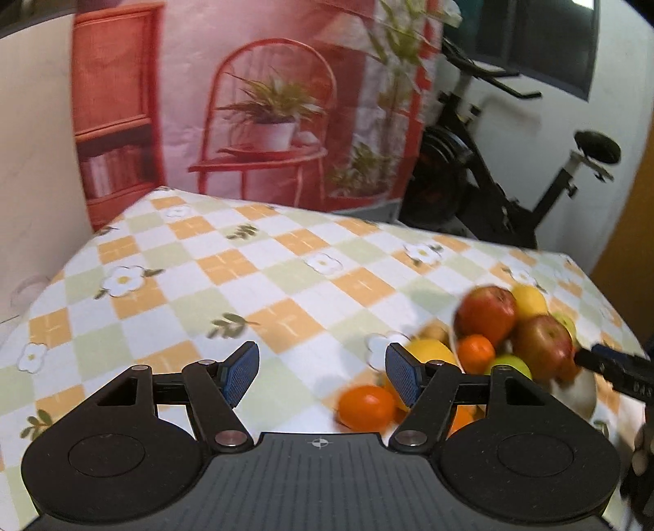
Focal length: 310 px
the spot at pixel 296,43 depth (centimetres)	64
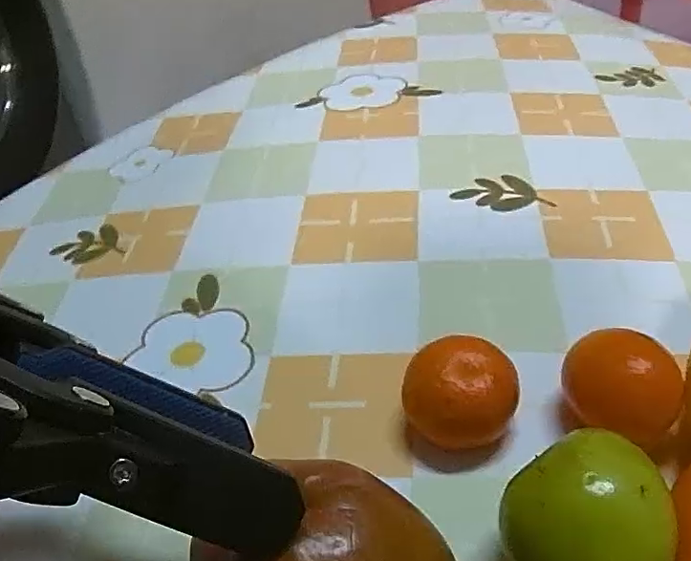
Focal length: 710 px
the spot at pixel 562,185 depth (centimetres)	33
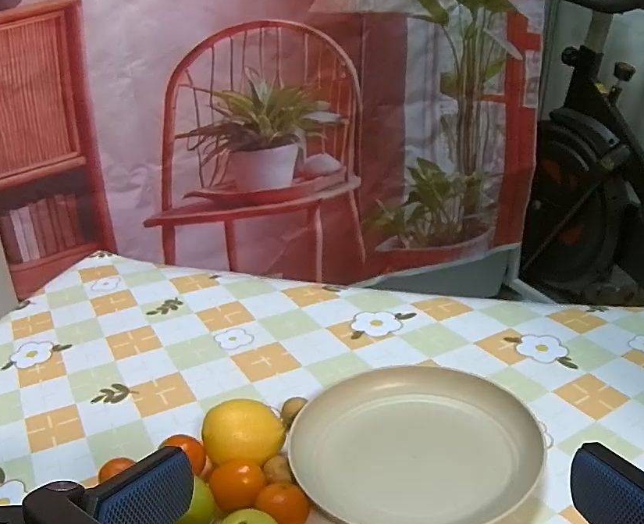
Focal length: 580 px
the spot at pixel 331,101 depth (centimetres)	114
